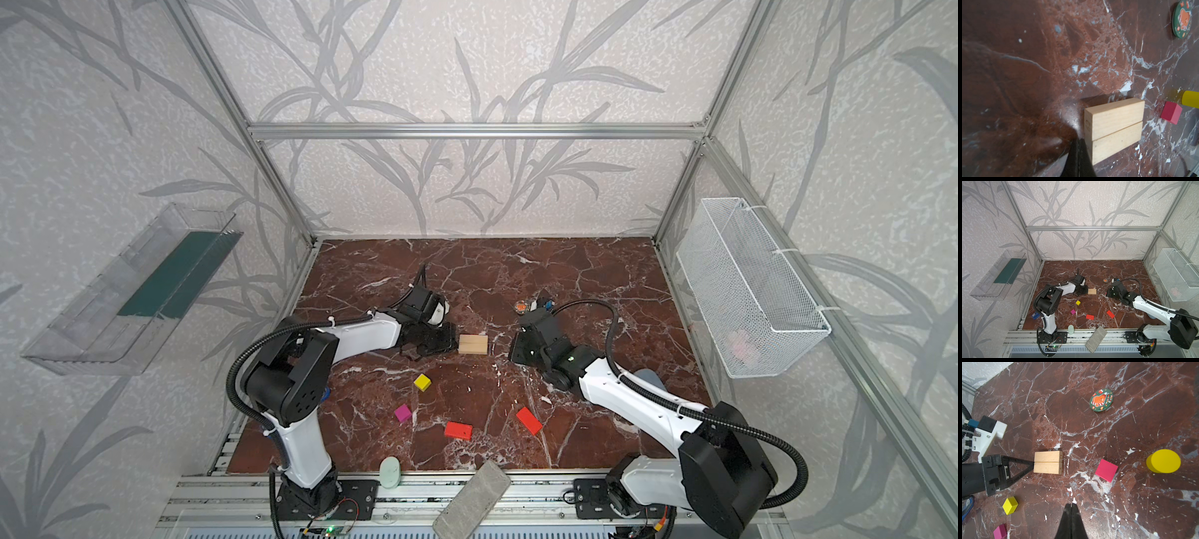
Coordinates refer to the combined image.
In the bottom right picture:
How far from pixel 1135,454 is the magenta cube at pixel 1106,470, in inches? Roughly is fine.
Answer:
Just about 2 in.
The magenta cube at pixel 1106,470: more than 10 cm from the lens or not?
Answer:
yes
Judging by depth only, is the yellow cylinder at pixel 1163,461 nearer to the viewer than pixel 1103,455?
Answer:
yes
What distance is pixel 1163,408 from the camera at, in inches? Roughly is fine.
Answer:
The depth is 7 in.
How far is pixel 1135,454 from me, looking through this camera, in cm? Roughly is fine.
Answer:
19 cm or so.
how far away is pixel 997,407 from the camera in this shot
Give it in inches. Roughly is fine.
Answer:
Somewhere near 15 in.
